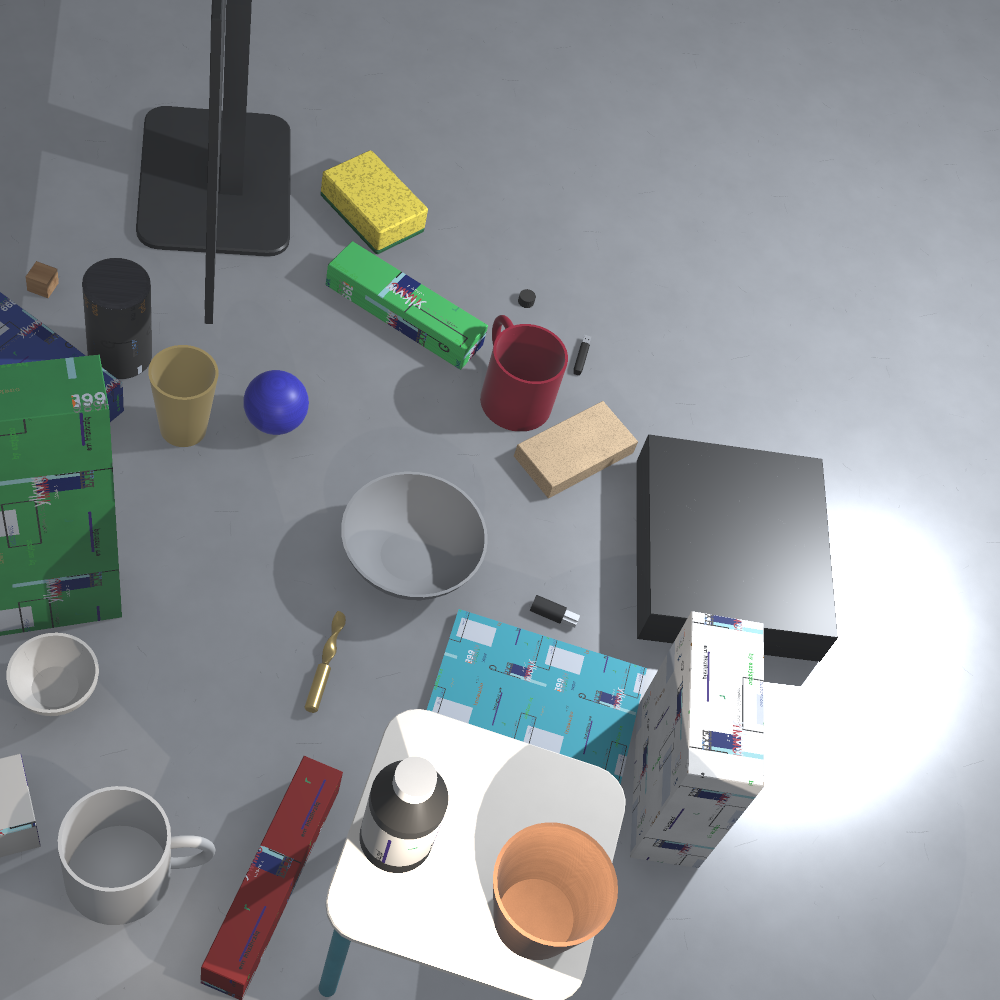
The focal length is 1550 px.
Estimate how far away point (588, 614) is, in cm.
155.6
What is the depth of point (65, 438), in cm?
120.5
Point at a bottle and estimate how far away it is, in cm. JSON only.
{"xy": [403, 815], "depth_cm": 109.0}
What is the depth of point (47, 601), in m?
1.404
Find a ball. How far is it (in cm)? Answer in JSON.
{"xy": [276, 402], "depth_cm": 155.8}
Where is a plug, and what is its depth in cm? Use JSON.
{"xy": [582, 355], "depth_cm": 172.6}
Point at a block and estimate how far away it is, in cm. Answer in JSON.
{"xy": [42, 279], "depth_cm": 163.6}
